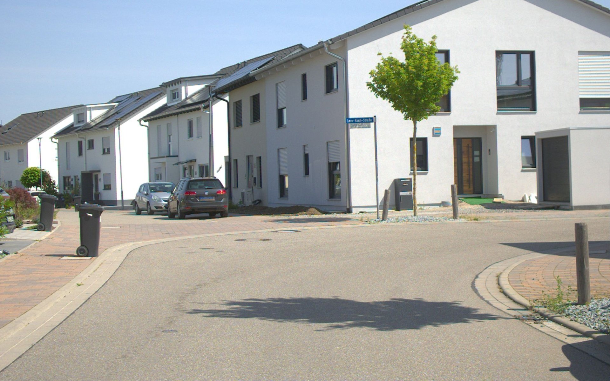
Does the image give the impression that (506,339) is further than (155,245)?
No

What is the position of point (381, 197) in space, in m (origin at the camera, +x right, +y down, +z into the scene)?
(2.73, 0.35, 37.80)

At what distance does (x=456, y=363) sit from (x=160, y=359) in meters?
2.46

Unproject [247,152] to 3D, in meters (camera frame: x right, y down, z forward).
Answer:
(-2.73, -1.70, 54.15)

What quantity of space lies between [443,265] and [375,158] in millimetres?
19654

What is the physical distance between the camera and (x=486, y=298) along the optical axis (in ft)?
45.1

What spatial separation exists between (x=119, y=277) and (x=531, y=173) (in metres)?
25.6

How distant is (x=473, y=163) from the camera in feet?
131

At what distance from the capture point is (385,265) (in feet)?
60.2

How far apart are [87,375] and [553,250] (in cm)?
1457

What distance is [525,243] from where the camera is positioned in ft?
76.5

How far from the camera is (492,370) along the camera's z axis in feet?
28.6

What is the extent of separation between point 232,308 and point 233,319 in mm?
1000

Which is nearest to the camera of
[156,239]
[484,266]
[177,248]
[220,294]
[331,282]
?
[220,294]

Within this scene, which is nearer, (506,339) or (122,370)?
(122,370)

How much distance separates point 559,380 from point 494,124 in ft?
103

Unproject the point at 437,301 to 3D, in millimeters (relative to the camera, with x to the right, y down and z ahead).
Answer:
(1658, 1403, 13386)

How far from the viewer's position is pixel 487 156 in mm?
40409

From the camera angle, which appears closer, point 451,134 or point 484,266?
point 484,266

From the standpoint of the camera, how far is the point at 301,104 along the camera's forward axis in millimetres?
44632

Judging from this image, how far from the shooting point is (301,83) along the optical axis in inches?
1754

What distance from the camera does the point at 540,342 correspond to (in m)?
10.2

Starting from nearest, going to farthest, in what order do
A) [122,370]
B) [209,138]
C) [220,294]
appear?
[122,370] → [220,294] → [209,138]
